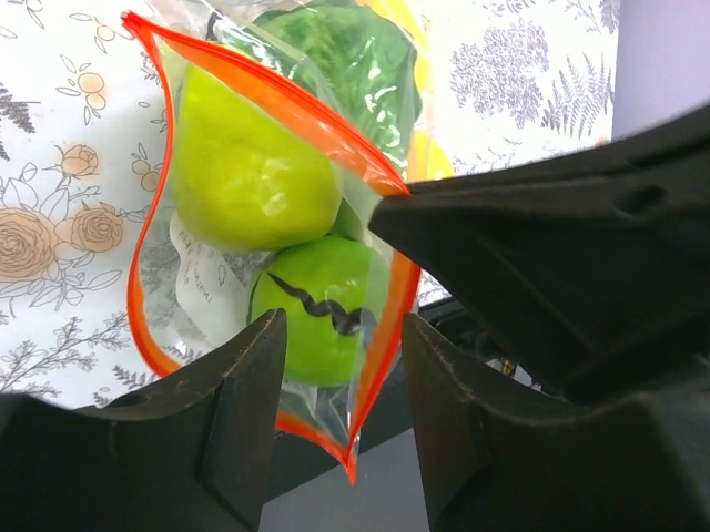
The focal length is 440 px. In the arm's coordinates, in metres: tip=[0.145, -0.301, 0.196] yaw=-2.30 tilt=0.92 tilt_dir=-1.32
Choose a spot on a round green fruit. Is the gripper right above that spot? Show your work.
Round green fruit: at (328, 282)
Spot straight below the gripper: (188, 263)
Gap right in the image: about 0.024 m
Gap up in the image: about 0.005 m (measured in the arm's xy plane; from this camera angle, the point appears below the landing spot)
Image right, in the arm's axes = (cos(yaw), sin(yaw)) = (cos(-2.30), sin(-2.30)) = (-0.666, -0.746)
Image up, in the arm's axes = (-sin(yaw), cos(yaw)) = (0.746, -0.666)
Move = gap right * image right + gap up * image up = 0.024 * (-0.666, -0.746) + 0.005 * (0.746, -0.666) = (-0.012, -0.021) m
Goal = tip + move = (0.145, -0.301) + (-0.012, -0.021) = (0.133, -0.322) m
Distance to move = sqrt((-0.012)^2 + (-0.021)^2) = 0.024 m
Lined up (within 0.02 m)? 0.024 >= 0.02, so no
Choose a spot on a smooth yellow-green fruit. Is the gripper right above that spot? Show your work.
Smooth yellow-green fruit: at (255, 188)
Spot straight below the gripper: (188, 263)
Gap right in the image: about -0.009 m (measured in the arm's xy plane; from this camera angle, the point appears right of the landing spot)
Gap up in the image: about 0.046 m
Image right, in the arm's axes = (cos(yaw), sin(yaw)) = (cos(-2.30), sin(-2.30)) = (-0.666, -0.746)
Image up, in the arm's axes = (-sin(yaw), cos(yaw)) = (0.746, -0.666)
Move = gap right * image right + gap up * image up = -0.009 * (-0.666, -0.746) + 0.046 * (0.746, -0.666) = (0.040, -0.024) m
Goal = tip + move = (0.145, -0.301) + (0.040, -0.024) = (0.185, -0.325) m
Distance to move = sqrt(0.040^2 + (-0.024)^2) = 0.047 m
Lined up (within 0.02 m)? 0.047 >= 0.02, so no
